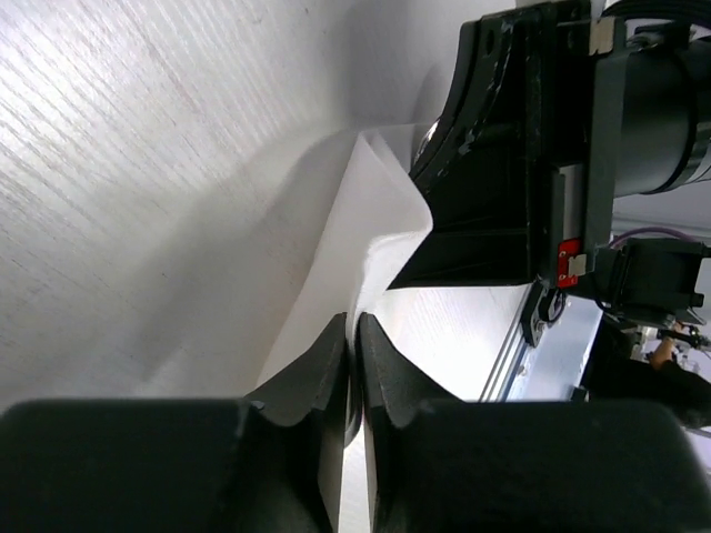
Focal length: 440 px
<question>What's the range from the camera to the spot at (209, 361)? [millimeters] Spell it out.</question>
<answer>one hundred fifty-seven millimetres</answer>
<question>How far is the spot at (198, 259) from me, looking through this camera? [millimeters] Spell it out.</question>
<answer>one hundred forty-five millimetres</answer>
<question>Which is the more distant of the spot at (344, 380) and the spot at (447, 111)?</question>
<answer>the spot at (447, 111)</answer>
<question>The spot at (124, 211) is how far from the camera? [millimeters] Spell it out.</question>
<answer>one hundred twenty-four millimetres</answer>
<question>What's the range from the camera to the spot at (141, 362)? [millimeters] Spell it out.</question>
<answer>one hundred thirty-eight millimetres</answer>
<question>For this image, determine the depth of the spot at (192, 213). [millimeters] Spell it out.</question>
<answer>one hundred forty millimetres</answer>
